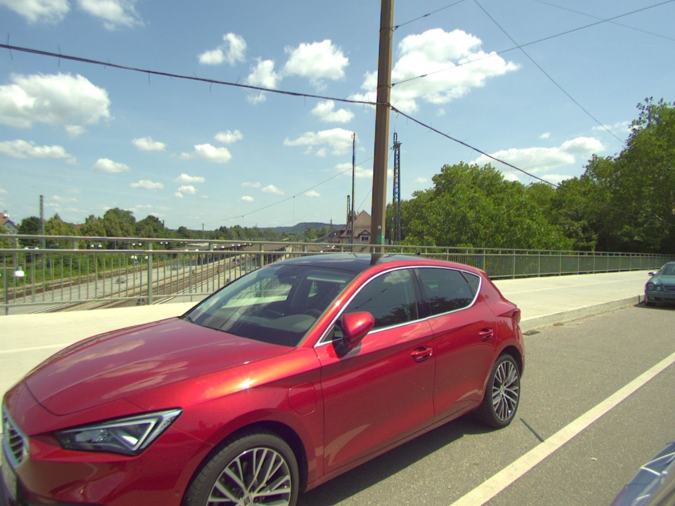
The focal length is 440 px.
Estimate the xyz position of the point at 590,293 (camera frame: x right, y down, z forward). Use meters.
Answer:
(7.62, 1.18, 13.99)

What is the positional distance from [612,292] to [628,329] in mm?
6283

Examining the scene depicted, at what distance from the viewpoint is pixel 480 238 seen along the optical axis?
85.7ft

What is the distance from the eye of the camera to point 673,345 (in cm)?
769

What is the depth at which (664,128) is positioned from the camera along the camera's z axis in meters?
45.0

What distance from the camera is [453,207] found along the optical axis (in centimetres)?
2673

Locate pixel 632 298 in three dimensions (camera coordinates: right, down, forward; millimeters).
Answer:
(8829, 1321, 14013)

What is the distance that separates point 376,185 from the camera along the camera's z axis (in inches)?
531

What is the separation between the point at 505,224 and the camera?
26.1 metres

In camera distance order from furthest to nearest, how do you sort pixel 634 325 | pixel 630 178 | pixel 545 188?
1. pixel 545 188
2. pixel 630 178
3. pixel 634 325

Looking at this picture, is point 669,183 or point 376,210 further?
point 669,183

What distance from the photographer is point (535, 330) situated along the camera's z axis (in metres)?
8.76

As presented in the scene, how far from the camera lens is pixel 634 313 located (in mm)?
11712

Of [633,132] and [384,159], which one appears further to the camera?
[633,132]

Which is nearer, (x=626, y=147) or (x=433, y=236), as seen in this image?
(x=433, y=236)

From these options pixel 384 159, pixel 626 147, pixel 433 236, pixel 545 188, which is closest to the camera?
pixel 384 159

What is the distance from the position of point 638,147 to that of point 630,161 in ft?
8.23

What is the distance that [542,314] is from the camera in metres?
9.43

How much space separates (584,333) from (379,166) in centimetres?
710

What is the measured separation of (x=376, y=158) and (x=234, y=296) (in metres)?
10.7

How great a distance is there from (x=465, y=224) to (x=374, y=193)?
14376 mm

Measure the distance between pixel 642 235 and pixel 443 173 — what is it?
3450 centimetres

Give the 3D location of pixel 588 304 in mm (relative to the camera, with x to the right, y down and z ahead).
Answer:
(6100, 1217, 11278)
